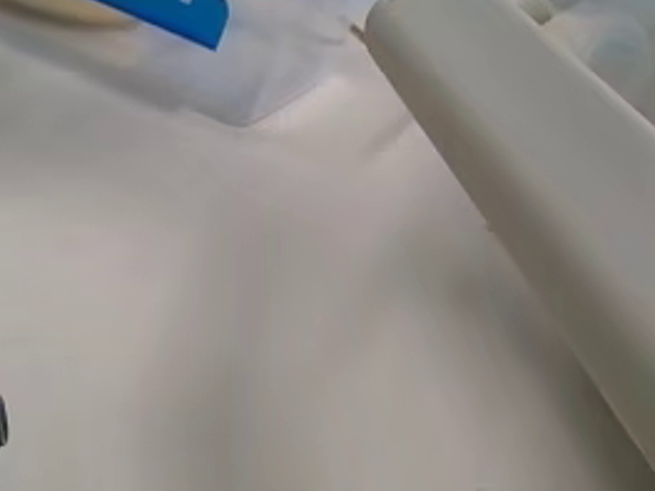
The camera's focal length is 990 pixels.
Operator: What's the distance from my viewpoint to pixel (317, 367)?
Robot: About 10.7 inches
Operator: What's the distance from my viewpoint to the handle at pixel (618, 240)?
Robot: About 4.5 inches
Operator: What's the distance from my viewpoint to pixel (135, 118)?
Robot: About 15.2 inches
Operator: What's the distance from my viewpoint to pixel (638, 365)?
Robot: About 4.0 inches
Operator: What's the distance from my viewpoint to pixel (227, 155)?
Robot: About 15.1 inches
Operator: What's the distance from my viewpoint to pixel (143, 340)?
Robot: About 10.3 inches
